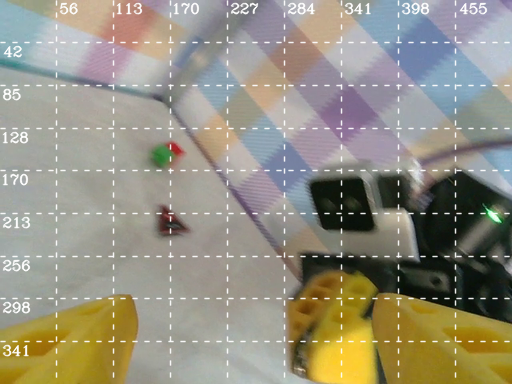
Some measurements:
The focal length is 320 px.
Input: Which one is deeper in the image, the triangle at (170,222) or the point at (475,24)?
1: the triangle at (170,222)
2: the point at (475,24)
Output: 2
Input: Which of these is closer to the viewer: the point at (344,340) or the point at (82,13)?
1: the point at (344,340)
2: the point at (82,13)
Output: 1
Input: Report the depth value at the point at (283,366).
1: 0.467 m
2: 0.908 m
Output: 1
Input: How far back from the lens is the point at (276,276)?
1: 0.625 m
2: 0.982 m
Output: 1
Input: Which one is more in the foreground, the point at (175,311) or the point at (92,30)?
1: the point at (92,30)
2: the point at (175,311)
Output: 2
